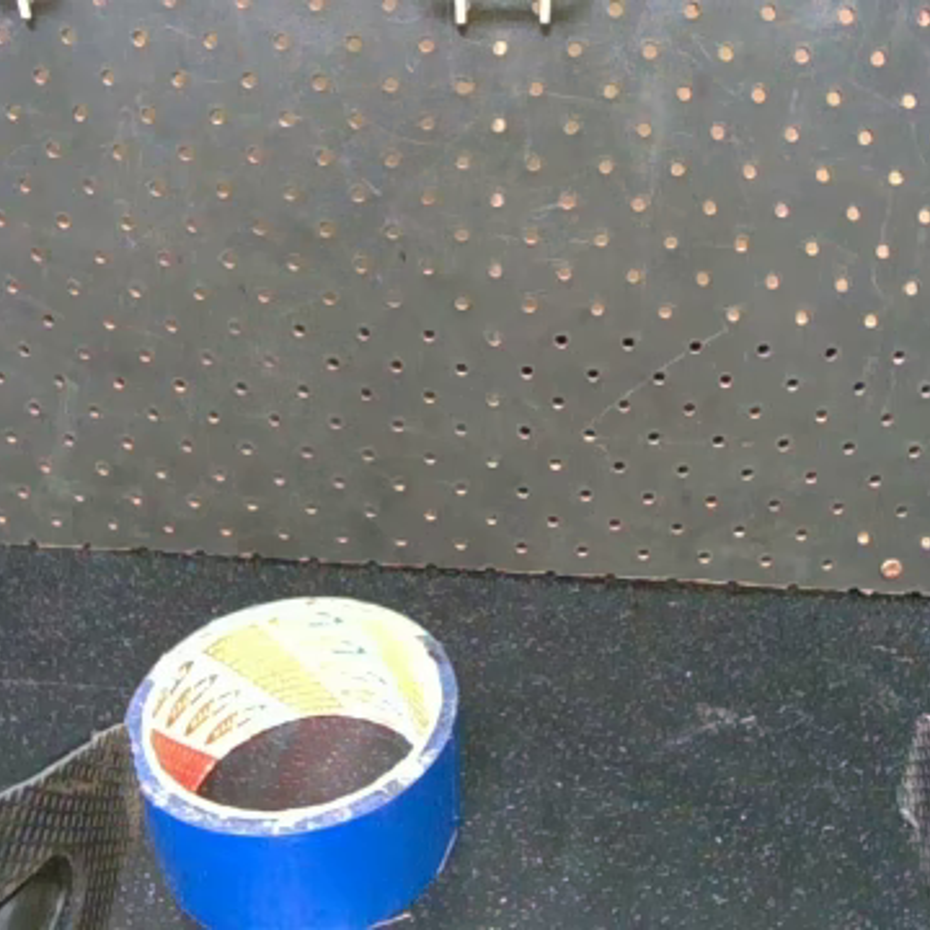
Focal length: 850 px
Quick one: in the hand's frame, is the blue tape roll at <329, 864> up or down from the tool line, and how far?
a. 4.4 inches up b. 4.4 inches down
b
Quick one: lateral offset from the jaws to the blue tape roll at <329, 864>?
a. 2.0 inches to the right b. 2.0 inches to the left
b
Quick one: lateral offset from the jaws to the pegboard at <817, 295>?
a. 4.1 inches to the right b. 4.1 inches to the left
a
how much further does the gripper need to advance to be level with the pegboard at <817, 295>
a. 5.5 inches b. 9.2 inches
b
